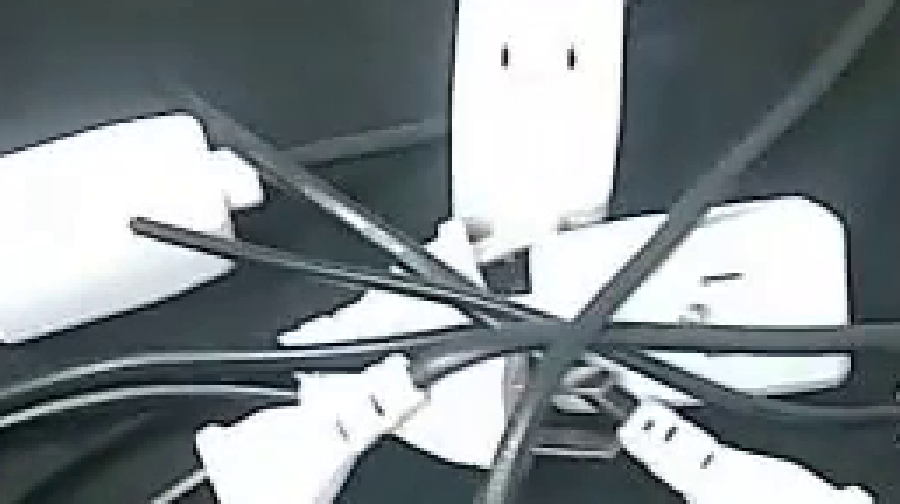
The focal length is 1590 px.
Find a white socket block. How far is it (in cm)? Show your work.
Location: (50, 260)
Edges: (82, 135), (133, 309)
Size in the image = √((133 − 82)² + (309 − 135)²) = 181 px
Actual size ≈ 3.3 cm
Distance = focal length × actual size ÷ size in the image = 1590 × 3.3 ÷ 181 = 29.0 cm
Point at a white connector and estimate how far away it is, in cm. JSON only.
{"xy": [278, 470], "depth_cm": 26.0}
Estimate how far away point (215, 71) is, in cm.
32.0
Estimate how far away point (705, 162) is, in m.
0.297
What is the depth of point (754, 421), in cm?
27.1
